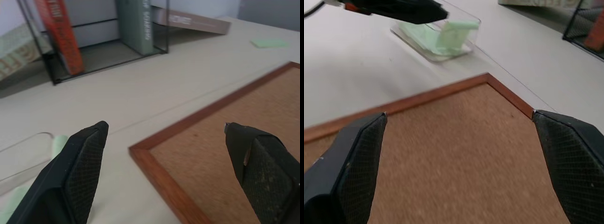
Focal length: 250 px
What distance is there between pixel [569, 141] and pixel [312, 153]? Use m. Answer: 0.211
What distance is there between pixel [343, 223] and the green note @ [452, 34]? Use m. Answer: 0.343
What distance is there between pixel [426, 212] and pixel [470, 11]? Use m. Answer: 0.528
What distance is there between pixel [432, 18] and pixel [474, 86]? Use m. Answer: 0.123
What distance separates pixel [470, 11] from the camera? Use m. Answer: 0.601
